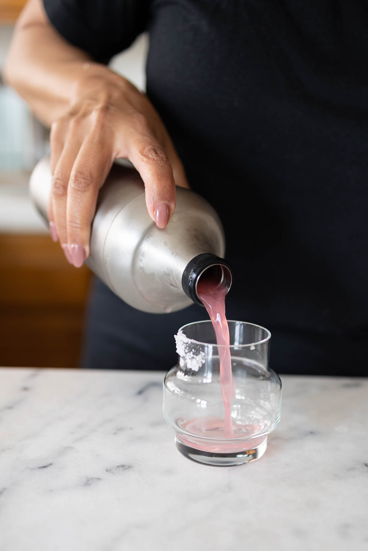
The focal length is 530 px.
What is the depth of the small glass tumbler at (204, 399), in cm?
57.4
